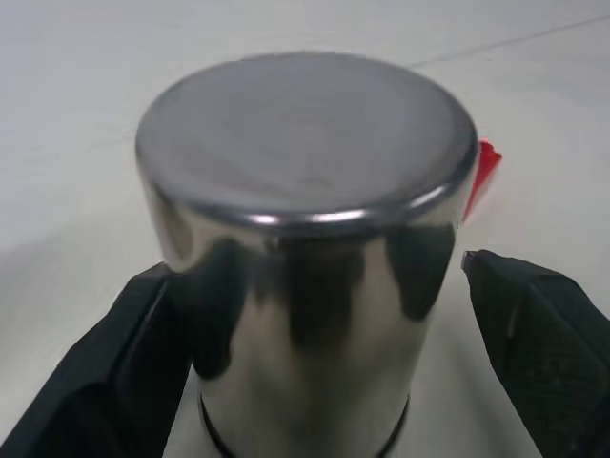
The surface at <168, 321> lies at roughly 70 millimetres from the camera.
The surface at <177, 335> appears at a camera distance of 73 millimetres.
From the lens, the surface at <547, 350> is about 64 millimetres away.
